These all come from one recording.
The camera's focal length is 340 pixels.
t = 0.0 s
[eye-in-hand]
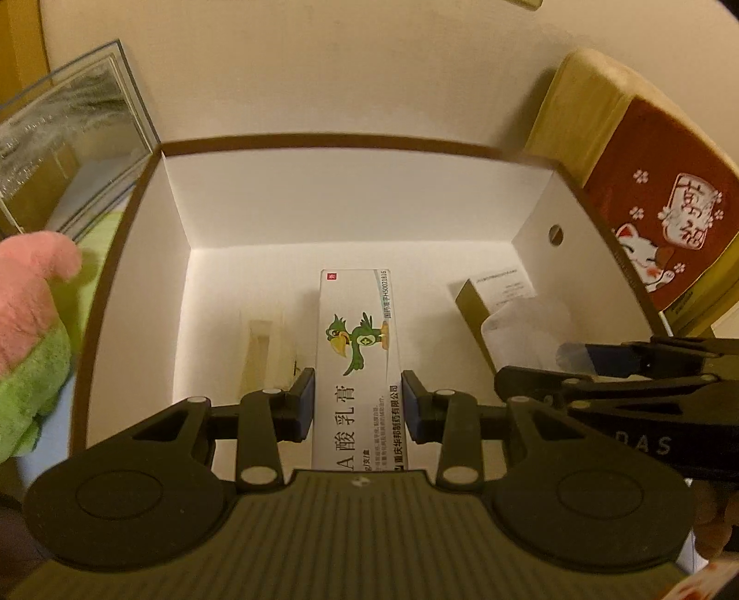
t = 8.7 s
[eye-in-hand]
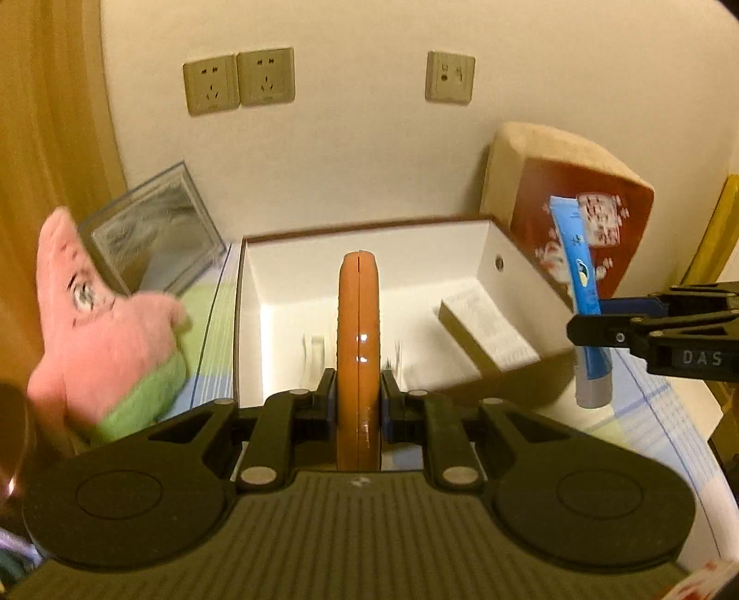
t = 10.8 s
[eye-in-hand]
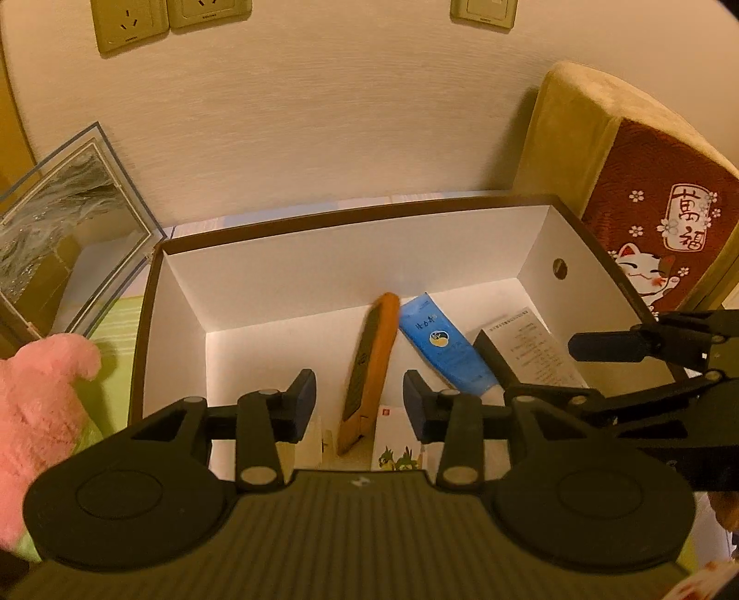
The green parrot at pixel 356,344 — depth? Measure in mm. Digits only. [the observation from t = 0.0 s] 155
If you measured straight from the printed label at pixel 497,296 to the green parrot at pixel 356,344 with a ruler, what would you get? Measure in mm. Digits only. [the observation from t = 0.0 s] 161
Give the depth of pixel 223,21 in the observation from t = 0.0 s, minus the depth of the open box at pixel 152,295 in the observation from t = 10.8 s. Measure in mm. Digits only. 66
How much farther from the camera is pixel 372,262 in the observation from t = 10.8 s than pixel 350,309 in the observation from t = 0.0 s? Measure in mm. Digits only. 117
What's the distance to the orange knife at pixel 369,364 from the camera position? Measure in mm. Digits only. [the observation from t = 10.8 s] 272
